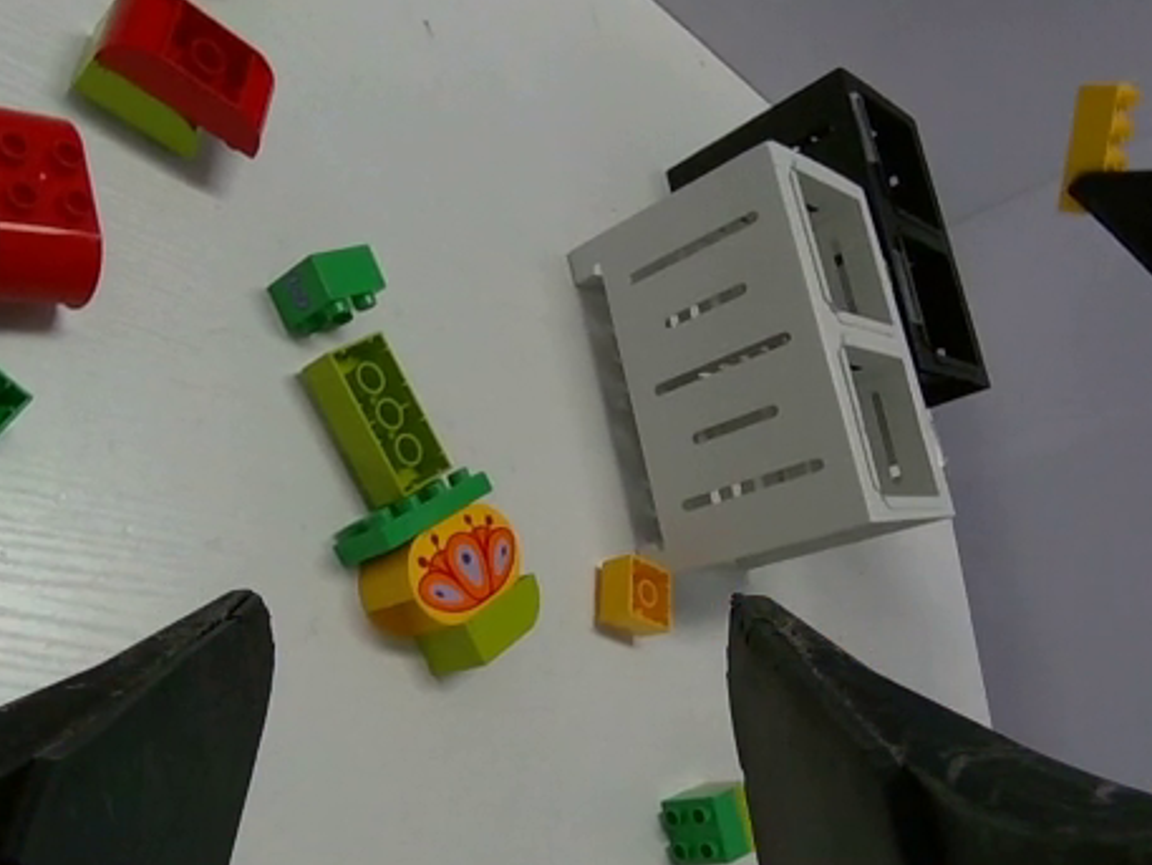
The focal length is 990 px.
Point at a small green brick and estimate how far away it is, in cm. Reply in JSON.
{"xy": [316, 298], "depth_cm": 38.2}
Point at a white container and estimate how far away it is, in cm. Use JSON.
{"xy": [787, 442], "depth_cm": 46.5}
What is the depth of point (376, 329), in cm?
43.4
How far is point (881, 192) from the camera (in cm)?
56.3
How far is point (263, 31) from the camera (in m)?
0.43
